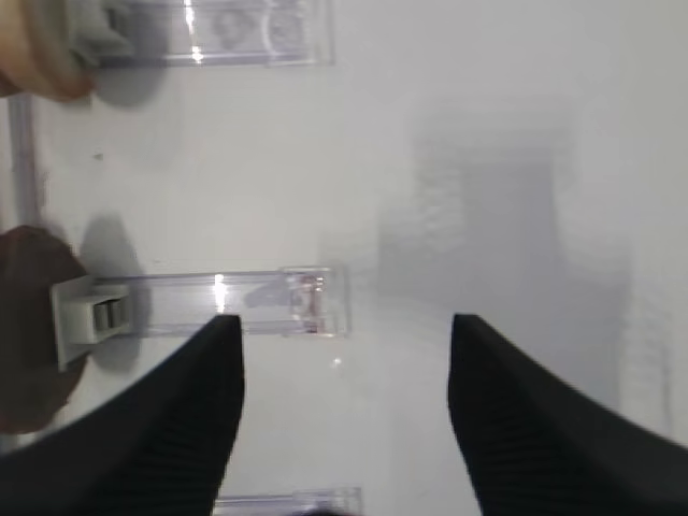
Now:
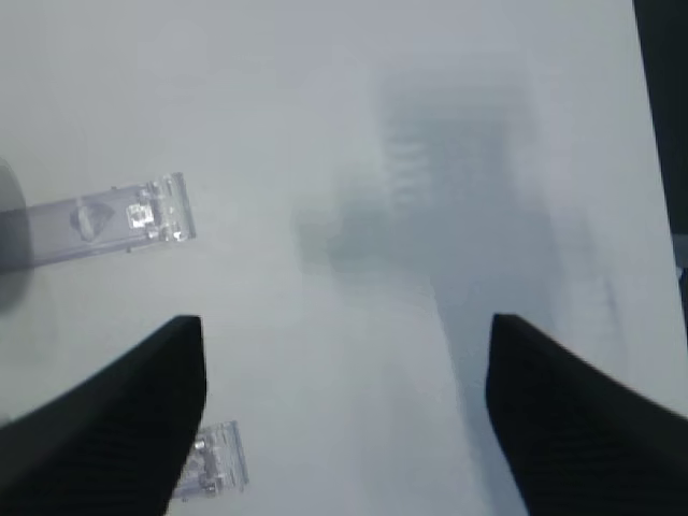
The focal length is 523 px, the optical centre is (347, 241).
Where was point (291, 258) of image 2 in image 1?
[427, 102]
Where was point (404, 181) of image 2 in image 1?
[559, 39]
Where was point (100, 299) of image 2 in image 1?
[228, 111]
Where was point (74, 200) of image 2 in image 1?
[221, 4]
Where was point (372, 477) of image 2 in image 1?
hidden
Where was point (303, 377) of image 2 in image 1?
[416, 230]
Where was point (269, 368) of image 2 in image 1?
[383, 213]
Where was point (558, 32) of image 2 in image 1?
out of view
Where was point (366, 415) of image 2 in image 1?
[473, 281]
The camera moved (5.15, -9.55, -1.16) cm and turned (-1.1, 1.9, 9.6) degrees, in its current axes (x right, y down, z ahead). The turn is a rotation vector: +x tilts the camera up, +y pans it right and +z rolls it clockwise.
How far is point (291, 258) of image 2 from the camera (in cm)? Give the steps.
In image 1: (427, 102)
Lens distortion: small
Without the rotation = (427, 102) rotated by (1.1, -1.9, -9.6) degrees = (385, 82)
Shift in y = 82 - 258 = -176 px
Pixels from centre = 82 - 241 = -159 px
Depth = (focal length × move down - pixels from centre × move ahead) / shift = (523 × (-9.55) - (-159) × (-1.16)) / (-176) = (-4994.65 - 184.44) / (-176) = -5179.09 / (-176) = 29.4 cm
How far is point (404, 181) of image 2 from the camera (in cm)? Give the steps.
In image 1: (559, 39)
Lens distortion: small
Without the rotation = (559, 39) rotated by (1.1, -1.9, -9.6) degrees = (504, -1)
Shift in y = -1 - 181 = -182 px
Pixels from centre = -1 - 241 = -242 px
Depth = (focal length × move down - pixels from centre × move ahead) / shift = (523 × (-9.55) - (-242) × (-1.16)) / (-182) = (-4994.65 - 280.72) / (-182) = -5275.37 / (-182) = 29.0 cm
